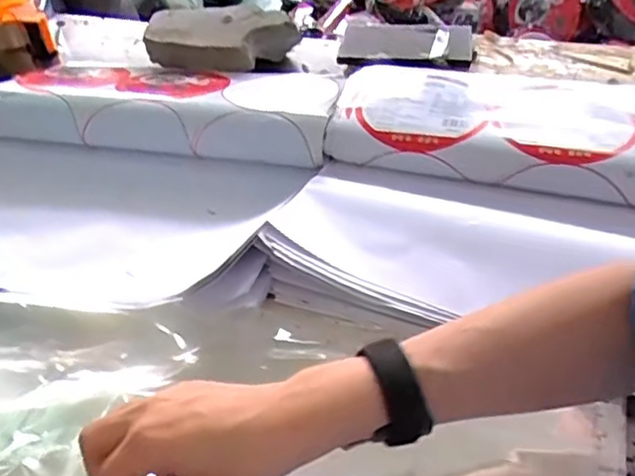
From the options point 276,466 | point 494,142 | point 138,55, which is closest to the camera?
point 276,466

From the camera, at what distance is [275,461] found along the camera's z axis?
1.180ft

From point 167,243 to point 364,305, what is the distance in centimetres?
22.0

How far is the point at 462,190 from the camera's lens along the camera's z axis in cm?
72.2

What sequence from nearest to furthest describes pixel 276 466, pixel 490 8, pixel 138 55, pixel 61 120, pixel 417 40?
pixel 276 466
pixel 61 120
pixel 417 40
pixel 138 55
pixel 490 8

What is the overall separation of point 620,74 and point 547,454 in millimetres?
505

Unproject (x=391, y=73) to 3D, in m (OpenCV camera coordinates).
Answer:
(0.097, -0.216, 0.848)

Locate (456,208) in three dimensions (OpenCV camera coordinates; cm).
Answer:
(14.7, -3.2, 68.3)

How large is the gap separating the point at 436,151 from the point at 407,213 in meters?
0.087

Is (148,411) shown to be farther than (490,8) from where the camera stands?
No

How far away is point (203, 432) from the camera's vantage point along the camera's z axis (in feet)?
1.181

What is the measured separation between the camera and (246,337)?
61.9 cm

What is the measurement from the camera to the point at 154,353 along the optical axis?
1.940 feet

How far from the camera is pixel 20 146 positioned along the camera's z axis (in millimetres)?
840

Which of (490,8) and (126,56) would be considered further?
(490,8)

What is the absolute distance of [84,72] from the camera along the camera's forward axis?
3.039 ft

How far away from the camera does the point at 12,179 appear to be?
798 mm

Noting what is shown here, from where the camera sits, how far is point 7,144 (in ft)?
2.776

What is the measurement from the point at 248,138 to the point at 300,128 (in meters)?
0.063

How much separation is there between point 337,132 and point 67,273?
33.3 cm

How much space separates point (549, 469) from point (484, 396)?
150 millimetres

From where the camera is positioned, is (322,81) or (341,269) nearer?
(341,269)

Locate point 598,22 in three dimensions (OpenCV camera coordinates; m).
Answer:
(0.491, -0.376, 1.131)
